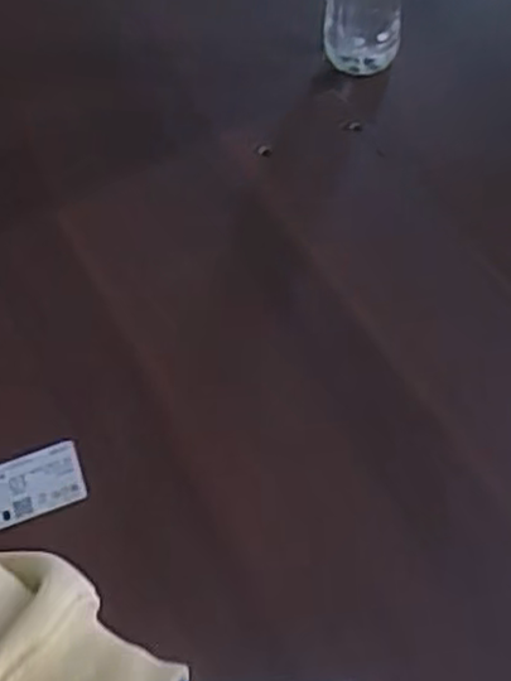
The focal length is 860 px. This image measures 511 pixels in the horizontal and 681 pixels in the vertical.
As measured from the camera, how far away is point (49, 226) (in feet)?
2.019

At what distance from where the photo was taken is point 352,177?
0.682 metres

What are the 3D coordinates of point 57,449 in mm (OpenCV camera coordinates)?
(-125, 67, 543)

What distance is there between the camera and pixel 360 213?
26.71 inches

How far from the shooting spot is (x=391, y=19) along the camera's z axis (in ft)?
2.351

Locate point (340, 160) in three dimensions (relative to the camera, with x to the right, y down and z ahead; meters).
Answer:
(0.068, -0.146, 0.683)

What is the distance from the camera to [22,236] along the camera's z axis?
618mm

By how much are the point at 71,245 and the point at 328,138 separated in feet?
0.764

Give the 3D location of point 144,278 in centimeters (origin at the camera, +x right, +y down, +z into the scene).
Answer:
(-7.7, -4.4, 59.2)

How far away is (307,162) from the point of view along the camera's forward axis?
68.4 centimetres

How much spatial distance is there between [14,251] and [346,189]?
263mm

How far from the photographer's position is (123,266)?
0.599m

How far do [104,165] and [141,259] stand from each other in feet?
0.455

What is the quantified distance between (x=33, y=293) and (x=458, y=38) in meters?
0.509

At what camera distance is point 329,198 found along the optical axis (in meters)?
0.681

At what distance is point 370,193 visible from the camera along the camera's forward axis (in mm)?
678

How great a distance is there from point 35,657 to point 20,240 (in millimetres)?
392
